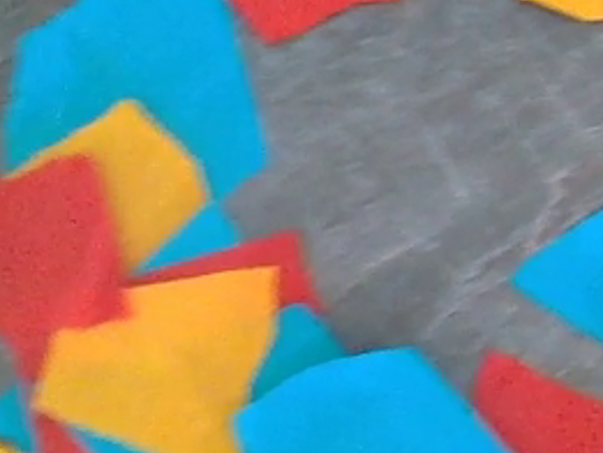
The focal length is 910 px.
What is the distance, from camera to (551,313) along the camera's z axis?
0.231 m

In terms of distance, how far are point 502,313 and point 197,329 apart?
7.8cm

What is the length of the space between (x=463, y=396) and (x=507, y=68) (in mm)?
87

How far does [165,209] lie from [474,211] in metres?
0.080

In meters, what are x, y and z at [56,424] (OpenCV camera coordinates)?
(-0.059, 0.049, 0.236)

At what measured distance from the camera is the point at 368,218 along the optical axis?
237 millimetres

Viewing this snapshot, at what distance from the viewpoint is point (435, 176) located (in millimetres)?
237

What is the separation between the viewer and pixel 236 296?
23.6cm

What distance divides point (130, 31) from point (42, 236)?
57 millimetres

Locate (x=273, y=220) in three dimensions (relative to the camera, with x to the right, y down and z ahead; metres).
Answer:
(-0.006, -0.001, 0.239)

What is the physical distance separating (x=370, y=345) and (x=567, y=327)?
0.169 ft

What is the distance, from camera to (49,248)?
24.0cm

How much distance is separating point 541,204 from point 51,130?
128mm

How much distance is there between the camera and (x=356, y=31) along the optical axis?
0.241 metres

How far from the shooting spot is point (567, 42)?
237 mm

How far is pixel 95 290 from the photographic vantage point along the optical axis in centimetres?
23.8

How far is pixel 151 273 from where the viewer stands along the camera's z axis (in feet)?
0.784

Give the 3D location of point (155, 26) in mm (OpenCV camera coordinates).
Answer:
(-37, -52, 245)
